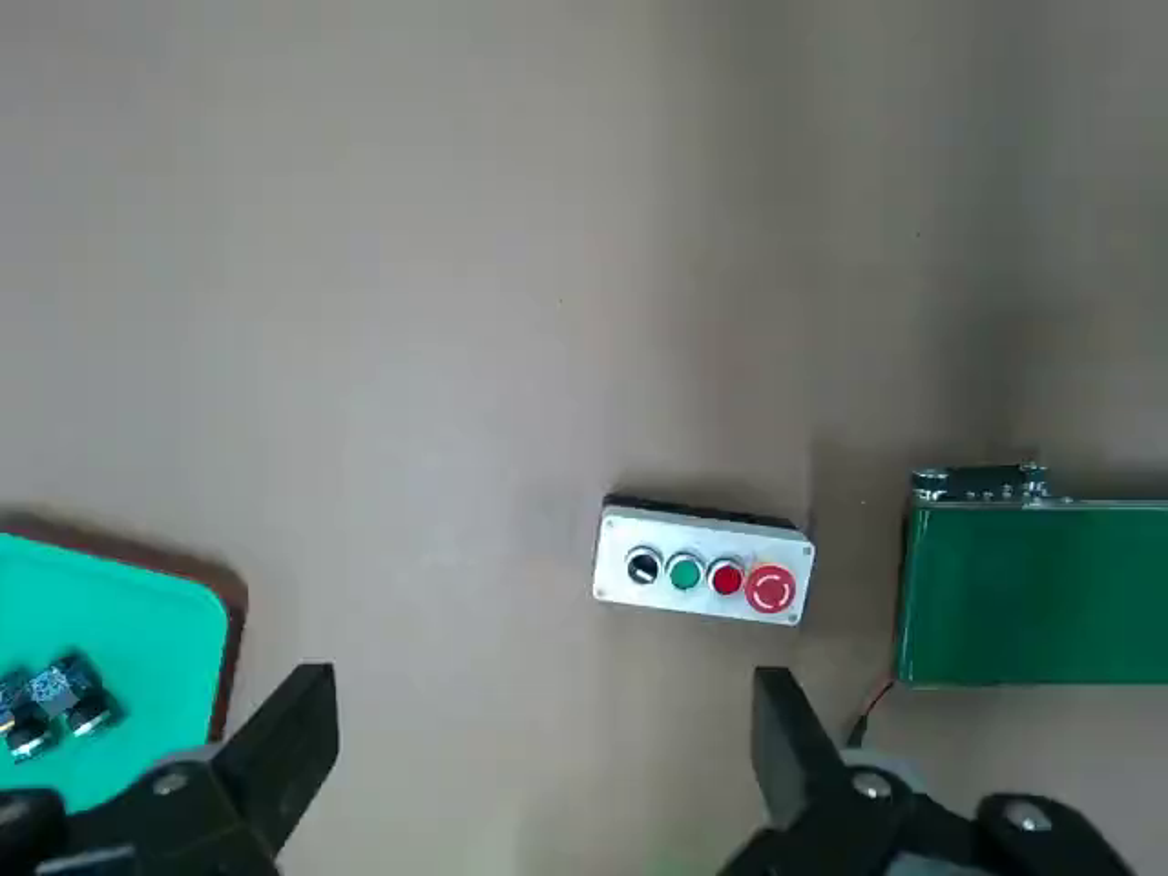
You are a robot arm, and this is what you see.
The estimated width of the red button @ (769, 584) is 38 mm.
